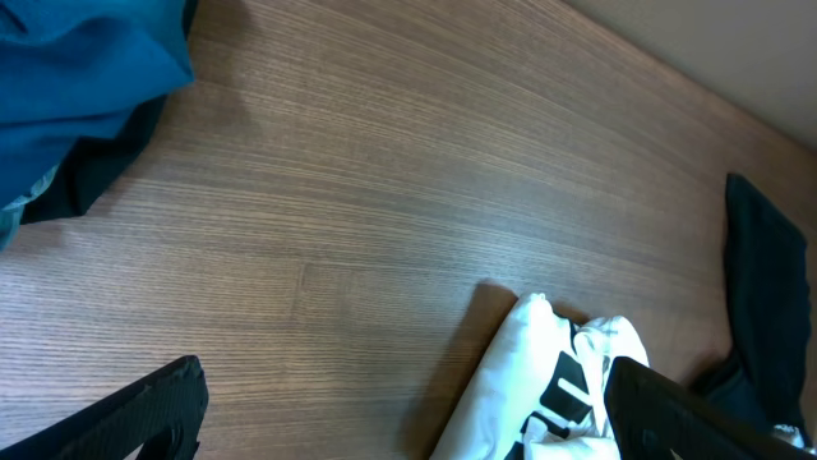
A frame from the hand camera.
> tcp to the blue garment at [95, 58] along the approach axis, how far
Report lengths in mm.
around 100 mm
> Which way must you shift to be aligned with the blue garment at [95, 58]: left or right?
left
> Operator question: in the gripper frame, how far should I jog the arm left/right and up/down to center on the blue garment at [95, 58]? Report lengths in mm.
120 mm left, then 63 mm up
